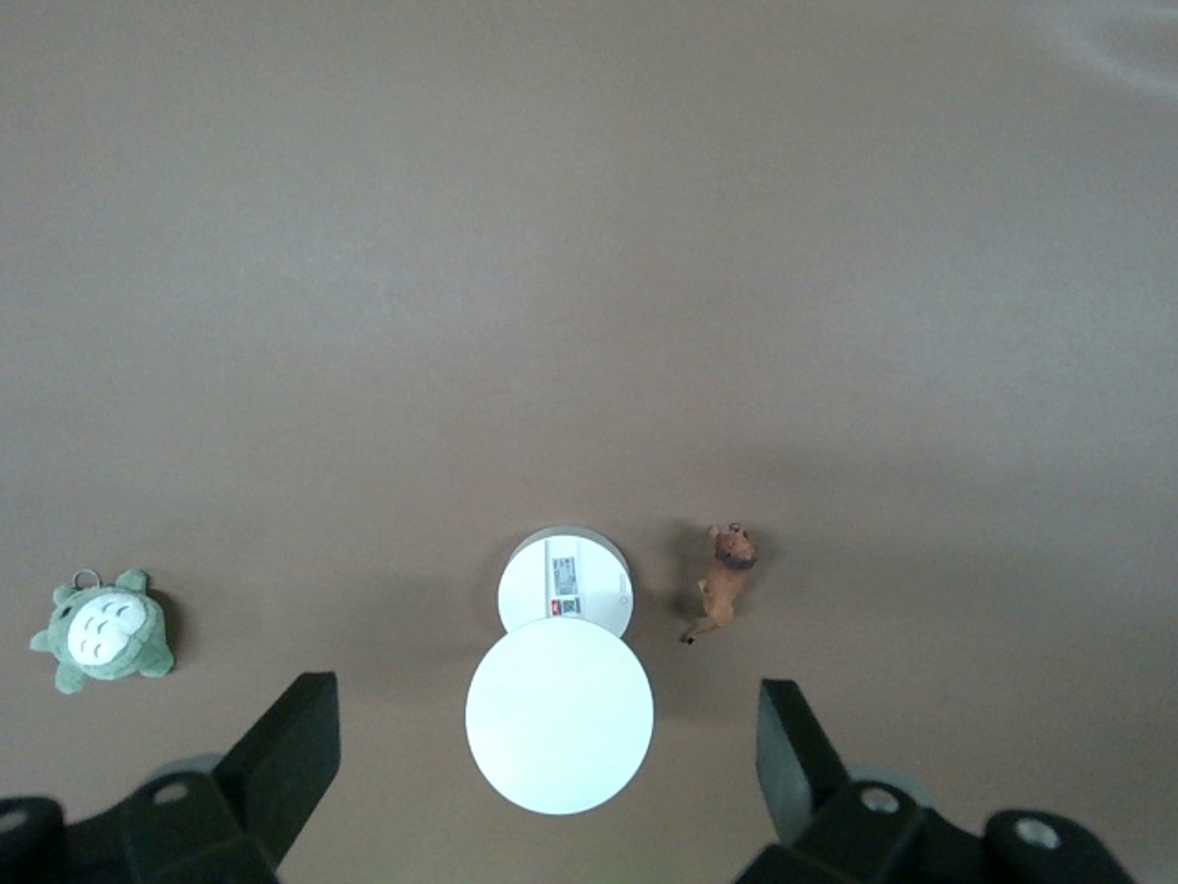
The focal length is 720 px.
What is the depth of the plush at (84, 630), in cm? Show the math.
True size ~ 11.5 cm
Edges: (31, 641), (163, 616)
Size in pixels = sqrt((163 - 31)**2 + (641 - 616)**2) = 134 px
Distance = focal length * true size / size in pixels = 720 * 11.5 / 134 = 61.8 cm
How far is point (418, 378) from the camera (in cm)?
63.2
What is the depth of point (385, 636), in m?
0.67
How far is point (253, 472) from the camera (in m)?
0.64
